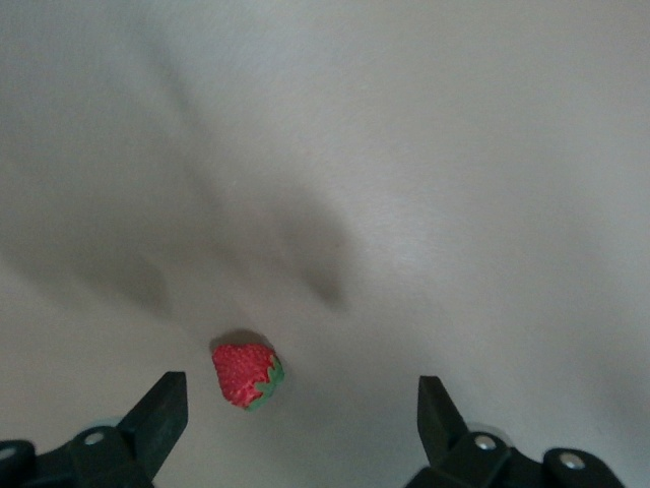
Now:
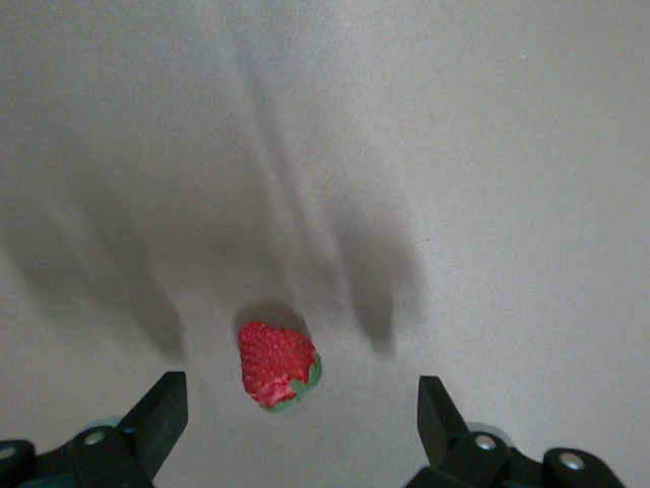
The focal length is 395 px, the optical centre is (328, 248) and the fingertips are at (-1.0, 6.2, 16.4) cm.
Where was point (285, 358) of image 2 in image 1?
[247, 368]
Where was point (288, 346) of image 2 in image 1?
[248, 358]
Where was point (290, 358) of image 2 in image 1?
[251, 366]
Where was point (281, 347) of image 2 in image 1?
[243, 360]
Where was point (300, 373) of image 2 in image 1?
[261, 376]
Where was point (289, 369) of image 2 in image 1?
[252, 375]
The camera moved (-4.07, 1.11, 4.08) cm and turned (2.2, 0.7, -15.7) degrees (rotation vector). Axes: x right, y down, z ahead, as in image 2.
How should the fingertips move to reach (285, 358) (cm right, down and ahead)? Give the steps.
Match in image 1: (247, 368)
Lens distortion: small
Without the rotation = (247, 368) rotated by (-2.2, -0.7, 15.7) degrees = (209, 357)
Shift in x = 209 - 285 = -76 px
Pixels from centre = 209 - 328 = -119 px
Depth = (focal length * move right - pixels from centre * move ahead) / shift = (395 * (-4.07) - (-119) * 4.08) / (-76) = (-1607.65 - (-485.52)) / (-76) = -1122.13 / (-76) = 14.8 cm
Right of the camera = (x - centre x) * depth / focal length = (285 - 328) * 14.8 / 395 = -1.6 cm
Down from the camera = (y - centre y) * depth / focal length = (358 - 248) * 14.8 / 395 = 4.1 cm
Offset = (right, down, depth) - fingertips = (-1.6, 4.1, 14.8) - (-1.0, 6.2, 16.4) = (-0.6, -2.1, -1.6) cm
Is that point where the fingertips would close? no
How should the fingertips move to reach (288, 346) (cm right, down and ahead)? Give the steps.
Match in image 1: (248, 358)
Lens distortion: small
Without the rotation = (248, 358) rotated by (-2.2, -0.7, 15.7) degrees = (213, 348)
Shift in x = 213 - 288 = -75 px
Pixels from centre = 213 - 328 = -115 px
Depth = (focal length * move right - pixels from centre * move ahead) / shift = (395 * (-4.07) - (-115) * 4.08) / (-75) = (-1607.65 - (-469.2)) / (-75) = -1138.45 / (-75) = 15.2 cm
Right of the camera = (x - centre x) * depth / focal length = (288 - 328) * 15.2 / 395 = -1.5 cm
Down from the camera = (y - centre y) * depth / focal length = (346 - 248) * 15.2 / 395 = 3.8 cm
Offset = (right, down, depth) - fingertips = (-1.5, 3.8, 15.2) - (-1.0, 6.2, 16.4) = (-0.5, -2.4, -1.2) cm
Is that point where the fingertips would close? no
